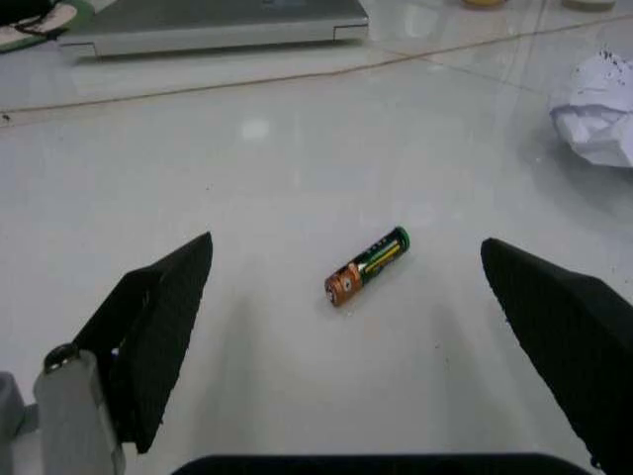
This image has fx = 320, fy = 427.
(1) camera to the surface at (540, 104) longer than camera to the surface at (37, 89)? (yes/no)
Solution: No
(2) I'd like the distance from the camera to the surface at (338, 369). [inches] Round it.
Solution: About 5 inches from the camera.
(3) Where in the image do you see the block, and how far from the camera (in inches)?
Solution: This photo doesn't show any block.
